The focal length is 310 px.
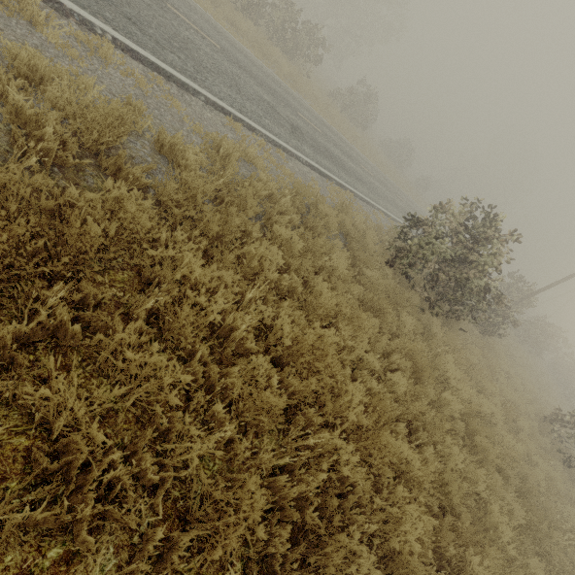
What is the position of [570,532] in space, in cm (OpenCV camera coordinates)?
(653, 564, 694)

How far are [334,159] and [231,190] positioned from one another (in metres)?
8.88

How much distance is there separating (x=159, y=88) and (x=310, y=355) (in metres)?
5.72

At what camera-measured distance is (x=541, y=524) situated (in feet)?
20.7

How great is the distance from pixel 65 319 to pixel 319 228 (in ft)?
17.9

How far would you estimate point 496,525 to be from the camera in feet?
16.3

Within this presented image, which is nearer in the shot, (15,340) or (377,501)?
(15,340)

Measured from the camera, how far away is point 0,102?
3326 millimetres

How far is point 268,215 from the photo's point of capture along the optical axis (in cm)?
600

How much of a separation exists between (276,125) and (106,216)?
7.94 metres

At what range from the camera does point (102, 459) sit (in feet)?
7.60

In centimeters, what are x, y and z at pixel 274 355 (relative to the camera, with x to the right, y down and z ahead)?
(-17, 92, 417)

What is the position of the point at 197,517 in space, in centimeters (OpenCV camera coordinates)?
(-70, 181, 246)

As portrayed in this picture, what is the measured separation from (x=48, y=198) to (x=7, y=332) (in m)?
1.69

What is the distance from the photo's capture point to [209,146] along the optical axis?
5998 millimetres

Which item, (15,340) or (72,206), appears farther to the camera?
(72,206)

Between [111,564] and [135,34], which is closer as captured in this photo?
[111,564]

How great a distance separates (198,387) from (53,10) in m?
5.82

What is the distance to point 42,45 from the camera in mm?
4303

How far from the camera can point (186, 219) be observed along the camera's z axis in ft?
14.1

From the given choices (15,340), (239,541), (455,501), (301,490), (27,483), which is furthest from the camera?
(455,501)

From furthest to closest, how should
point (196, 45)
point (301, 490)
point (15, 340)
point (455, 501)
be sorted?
point (196, 45)
point (455, 501)
point (301, 490)
point (15, 340)

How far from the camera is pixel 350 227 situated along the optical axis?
847cm
